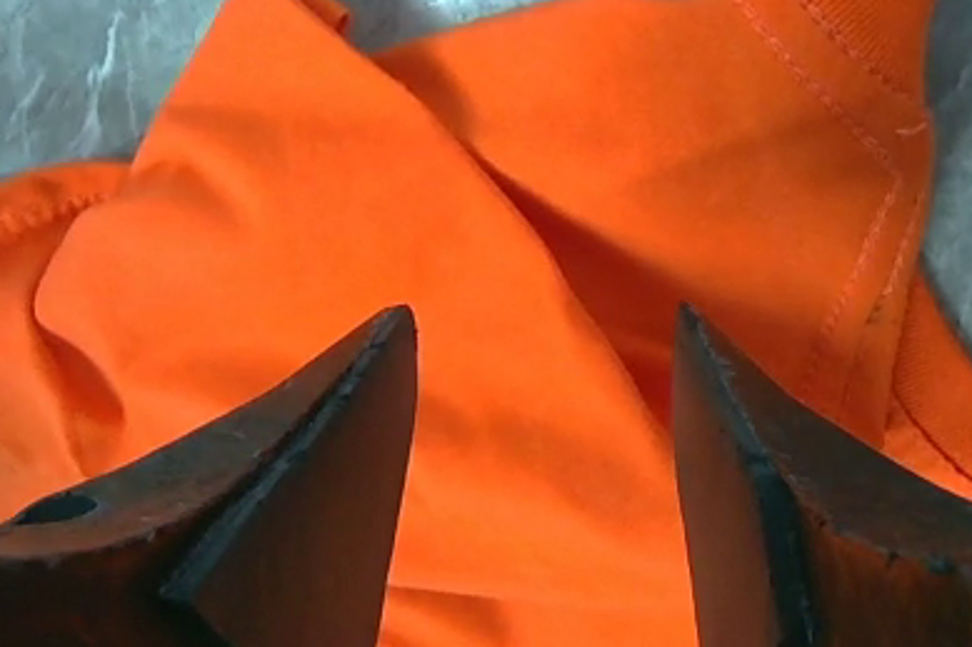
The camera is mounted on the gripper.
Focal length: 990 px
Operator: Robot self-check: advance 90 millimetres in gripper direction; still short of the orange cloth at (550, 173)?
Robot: nope
